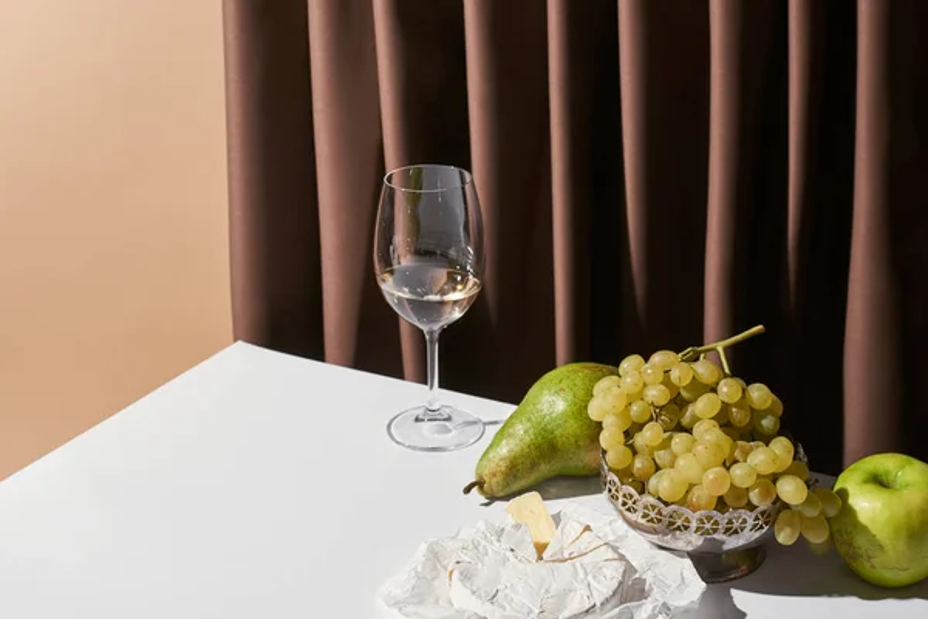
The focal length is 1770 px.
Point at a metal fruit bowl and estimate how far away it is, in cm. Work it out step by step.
Position in the image: (696, 530)
Edge pixels: (603, 489), (764, 554)
Size in pixels = √((764 - 603)² + (554 - 489)²) = 174 px
Real size ≈ 10.7 cm
Distance = focal length × real size / size in pixels = 1770 × 10.7 / 174 = 108.8 cm
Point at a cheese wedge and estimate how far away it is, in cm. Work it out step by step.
Position in the image: (534, 519)
Edge pixels: (522, 495), (548, 543)
Size in pixels = √((548 - 522)² + (543 - 495)²) = 55 px
Real size ≈ 3.5 cm
Distance = focal length × real size / size in pixels = 1770 × 3.5 / 55 = 112.6 cm
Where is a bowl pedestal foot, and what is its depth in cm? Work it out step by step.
Position in the image: (727, 564)
Edge pixels: (696, 568), (766, 557)
Size in pixels = √((766 - 696)² + (568 - 557)²) = 71 px
Real size ≈ 4.5 cm
Distance = focal length × real size / size in pixels = 1770 × 4.5 / 71 = 112.2 cm
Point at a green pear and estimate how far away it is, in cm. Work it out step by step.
Position in the image: (545, 434)
Edge pixels: (486, 495), (608, 365)
Size in pixels = √((608 - 486)² + (495 - 365)²) = 178 px
Real size ≈ 12.3 cm
Distance = focal length × real size / size in pixels = 1770 × 12.3 / 178 = 122.3 cm
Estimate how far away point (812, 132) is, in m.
1.417
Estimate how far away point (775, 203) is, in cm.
150.0
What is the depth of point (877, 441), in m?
1.477
